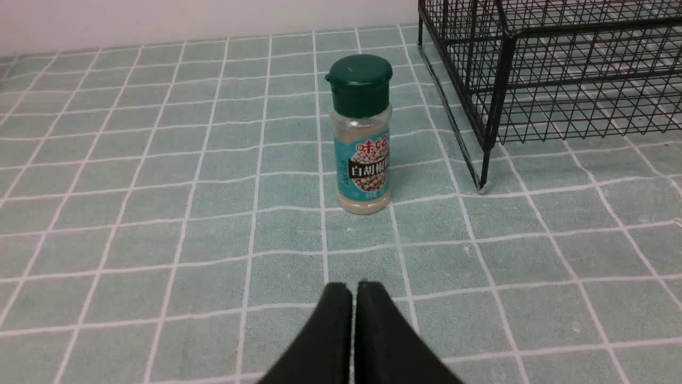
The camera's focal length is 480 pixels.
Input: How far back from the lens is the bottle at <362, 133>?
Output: 28.5 cm
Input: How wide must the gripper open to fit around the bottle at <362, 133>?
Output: 3.4 cm
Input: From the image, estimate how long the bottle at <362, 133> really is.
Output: 10.4 cm
